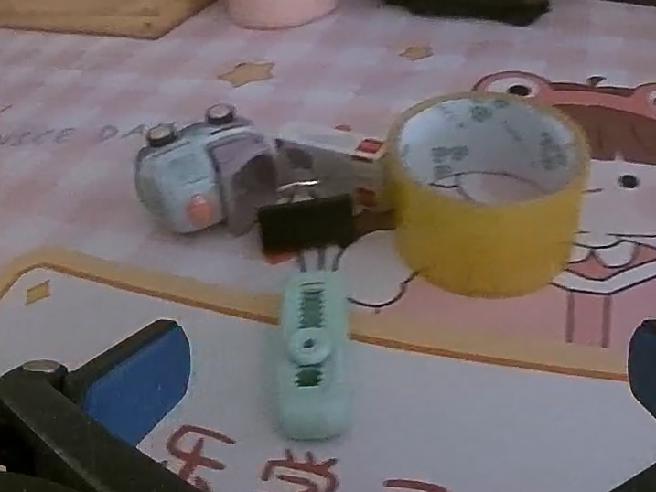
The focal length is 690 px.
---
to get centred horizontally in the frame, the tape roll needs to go left.
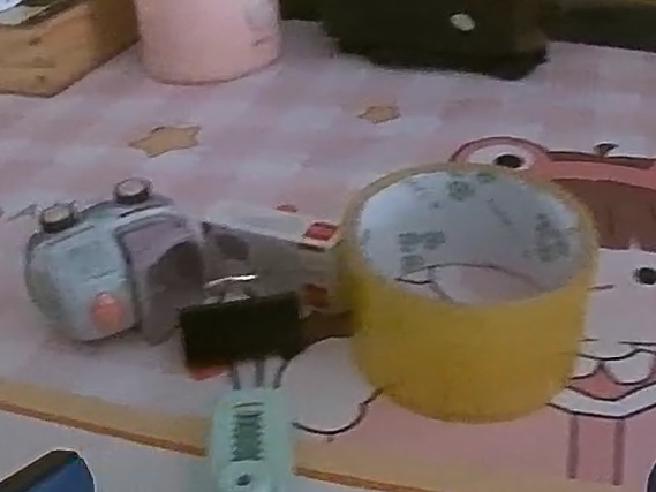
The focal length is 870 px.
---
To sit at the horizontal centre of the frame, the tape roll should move left.
